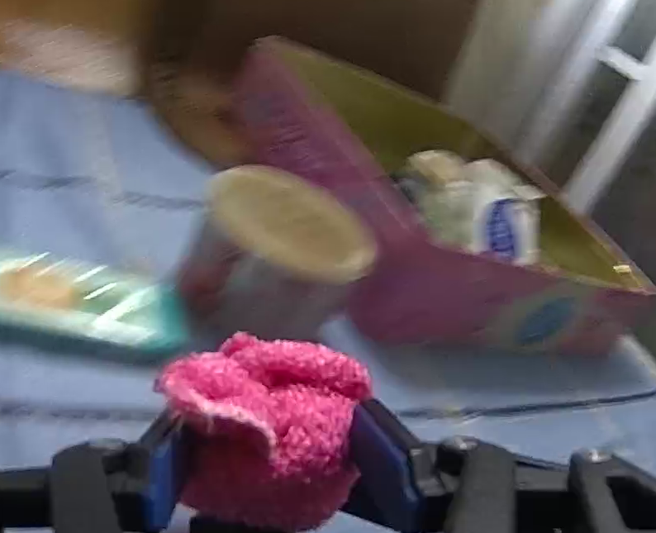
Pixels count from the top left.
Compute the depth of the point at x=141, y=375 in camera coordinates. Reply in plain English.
23.2 centimetres from the camera.
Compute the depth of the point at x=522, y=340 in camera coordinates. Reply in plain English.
40.1 centimetres from the camera.
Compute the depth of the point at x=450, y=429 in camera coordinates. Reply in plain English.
30.2 centimetres from the camera.
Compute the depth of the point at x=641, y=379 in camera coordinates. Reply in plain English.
48.4 centimetres from the camera.
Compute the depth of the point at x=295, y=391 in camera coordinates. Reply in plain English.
13.7 centimetres from the camera.
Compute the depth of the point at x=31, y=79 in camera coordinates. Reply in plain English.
40.9 centimetres from the camera.
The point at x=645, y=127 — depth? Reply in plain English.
It's about 63.4 centimetres away.
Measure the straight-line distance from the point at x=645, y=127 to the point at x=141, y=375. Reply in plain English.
It comes to 63.5 centimetres.
